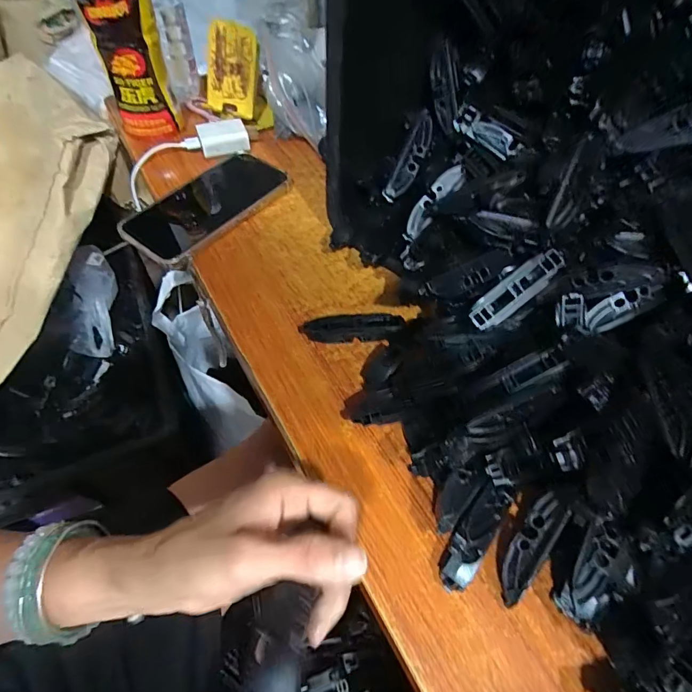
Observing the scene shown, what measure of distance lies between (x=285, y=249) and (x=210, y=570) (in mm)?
296

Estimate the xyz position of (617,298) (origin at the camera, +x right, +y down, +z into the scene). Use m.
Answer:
(0.177, -0.031, 0.279)

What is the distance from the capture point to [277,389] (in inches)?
12.68

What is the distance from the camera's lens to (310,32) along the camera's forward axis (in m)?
0.58

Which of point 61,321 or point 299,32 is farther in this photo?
point 61,321

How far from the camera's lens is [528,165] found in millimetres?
310

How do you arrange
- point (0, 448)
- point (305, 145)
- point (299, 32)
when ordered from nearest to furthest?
point (305, 145) < point (299, 32) < point (0, 448)

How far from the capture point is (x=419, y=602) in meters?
0.25

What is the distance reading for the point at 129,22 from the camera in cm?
40.6

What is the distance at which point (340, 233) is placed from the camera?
39.5 centimetres

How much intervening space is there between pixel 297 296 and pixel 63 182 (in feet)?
1.39

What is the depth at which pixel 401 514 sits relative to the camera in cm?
28.0

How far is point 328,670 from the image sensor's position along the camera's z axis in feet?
1.86

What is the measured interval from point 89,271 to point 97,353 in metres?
0.15

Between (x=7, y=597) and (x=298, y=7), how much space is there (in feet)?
2.10

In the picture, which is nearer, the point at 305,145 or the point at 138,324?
the point at 305,145

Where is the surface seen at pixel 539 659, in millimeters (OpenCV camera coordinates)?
(108, 174, 238)

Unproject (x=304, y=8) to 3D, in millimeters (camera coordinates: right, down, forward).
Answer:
(-52, -421, 533)

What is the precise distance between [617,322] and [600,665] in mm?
201

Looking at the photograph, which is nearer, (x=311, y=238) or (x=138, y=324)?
(x=311, y=238)

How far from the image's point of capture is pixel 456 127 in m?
0.36

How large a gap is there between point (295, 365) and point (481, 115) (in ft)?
0.81

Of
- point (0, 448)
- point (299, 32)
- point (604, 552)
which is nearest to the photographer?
point (604, 552)
